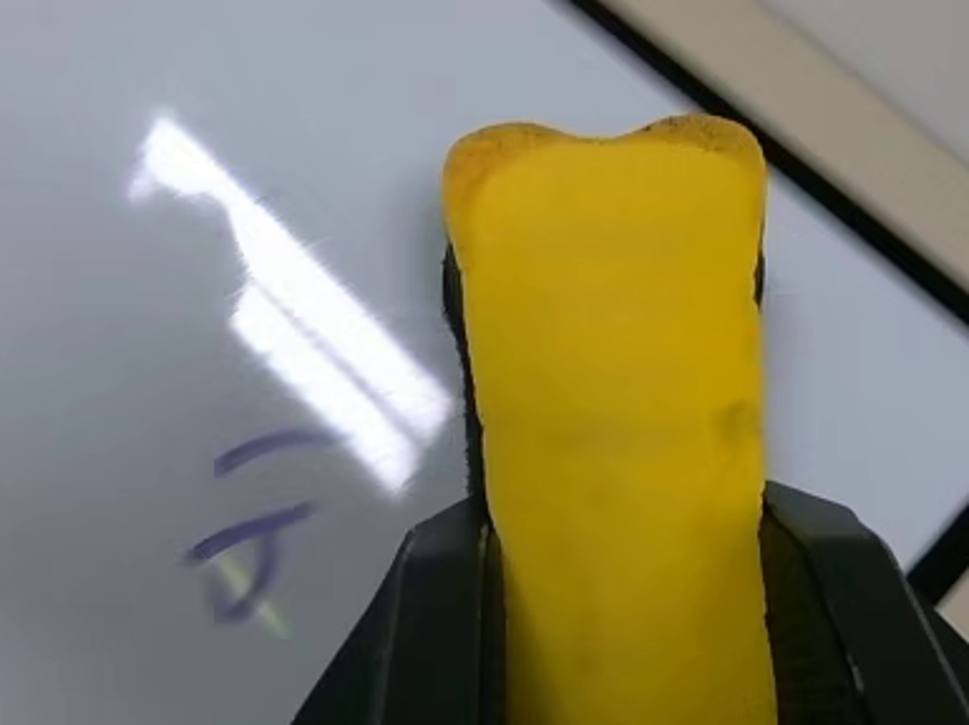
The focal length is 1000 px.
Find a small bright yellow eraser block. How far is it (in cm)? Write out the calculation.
Position in the image: (605, 250)
Endpoints: (486, 469), (760, 457)
Apparent size = √((760 − 486)² + (469 − 457)²) = 274 px
True size ≈ 2.6 cm
Depth = focal length × true size ÷ apparent size = 1000 × 2.6 ÷ 274 = 9.5 cm
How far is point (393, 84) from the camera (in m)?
0.128
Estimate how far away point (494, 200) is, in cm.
9.6
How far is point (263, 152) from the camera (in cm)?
12.6
